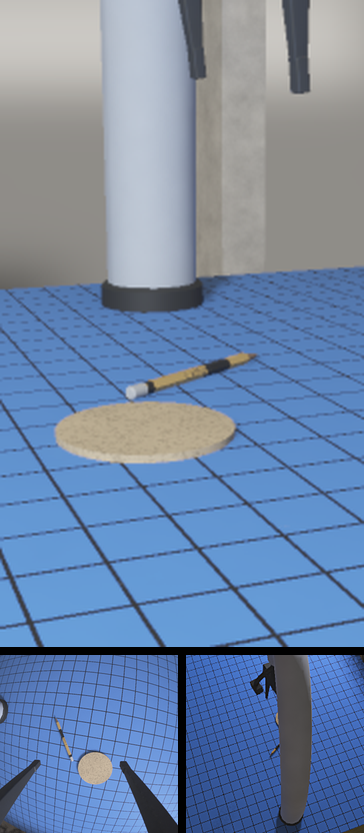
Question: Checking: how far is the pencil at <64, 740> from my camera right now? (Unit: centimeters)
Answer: 30.5

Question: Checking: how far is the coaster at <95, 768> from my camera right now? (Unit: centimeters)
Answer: 31.1

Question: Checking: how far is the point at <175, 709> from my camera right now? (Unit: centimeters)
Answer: 27.0

